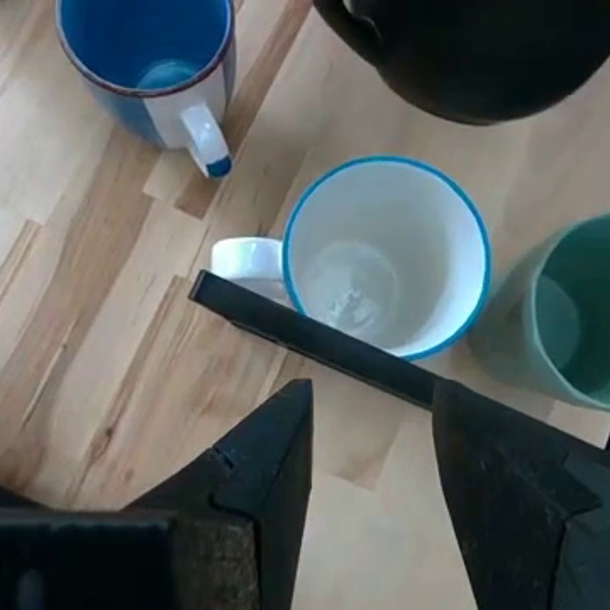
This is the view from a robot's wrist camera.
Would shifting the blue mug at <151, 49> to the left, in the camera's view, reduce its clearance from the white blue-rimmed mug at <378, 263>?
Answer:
no
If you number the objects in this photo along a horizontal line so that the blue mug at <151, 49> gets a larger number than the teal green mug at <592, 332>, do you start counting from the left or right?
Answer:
right
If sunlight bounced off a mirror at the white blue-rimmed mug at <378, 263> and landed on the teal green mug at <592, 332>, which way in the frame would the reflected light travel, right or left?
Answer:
right
